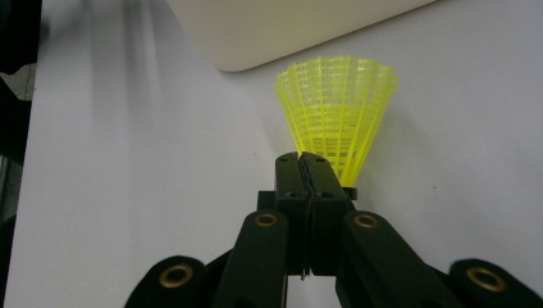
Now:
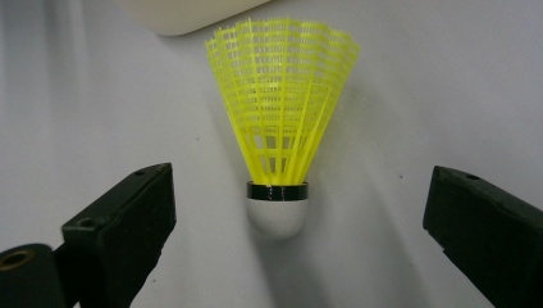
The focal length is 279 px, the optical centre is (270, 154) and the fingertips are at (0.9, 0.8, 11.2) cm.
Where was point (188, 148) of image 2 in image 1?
[247, 162]
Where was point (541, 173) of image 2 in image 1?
out of view
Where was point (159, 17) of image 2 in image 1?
[228, 56]
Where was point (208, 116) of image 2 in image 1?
[263, 136]
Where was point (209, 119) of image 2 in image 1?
[265, 139]
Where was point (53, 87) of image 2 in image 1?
[130, 112]
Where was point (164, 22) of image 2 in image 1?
[231, 60]
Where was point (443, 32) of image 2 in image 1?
[463, 71]
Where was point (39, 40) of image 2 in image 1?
[119, 76]
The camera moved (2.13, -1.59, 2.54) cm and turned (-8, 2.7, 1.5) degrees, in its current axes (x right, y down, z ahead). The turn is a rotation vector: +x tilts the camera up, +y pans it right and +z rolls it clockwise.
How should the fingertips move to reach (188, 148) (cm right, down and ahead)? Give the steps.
Same point in image 1: (247, 162)
Lens distortion: small
Corrected for the turn = (247, 162) rotated by (8, -2.7, -1.5) degrees = (233, 124)
Disparity in x = 233 - 188 = 45 px
Pixels from centre = 233 - 270 = -37 px
Depth = (focal length * move right - pixels from centre * move ahead) / disparity = (279 * 2.13 - (-37) * 2.54) / 45 = (594.27 - (-93.98)) / 45 = 688.25 / 45 = 15.3 cm
Right of the camera = (x - centre x) * depth / focal length = (188 - 270) * 15.3 / 279 = -4.5 cm
Down from the camera = (y - centre y) * depth / focal length = (148 - 154) * 15.3 / 279 = -0.3 cm
Offset = (right, down, depth) - fingertips = (-4.5, -0.3, 15.3) - (0.9, 0.8, 11.2) = (-5.4, -1.1, 4.1) cm
Is that point where the fingertips would close? no
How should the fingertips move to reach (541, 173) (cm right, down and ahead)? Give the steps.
Same point in image 1: out of view, so can't triangulate
Estimated depth: about 11.9 cm
Right of the camera = (x - centre x) * depth / focal length = (541 - 270) * 11.9 / 279 = 11.6 cm
Down from the camera = (y - centre y) * depth / focal length = (173 - 154) * 11.9 / 279 = 0.8 cm
Offset = (right, down, depth) - fingertips = (11.6, 0.8, 11.9) - (0.9, 0.8, 11.2) = (10.7, 0.0, 0.7) cm
Is that point where the fingertips would close? no
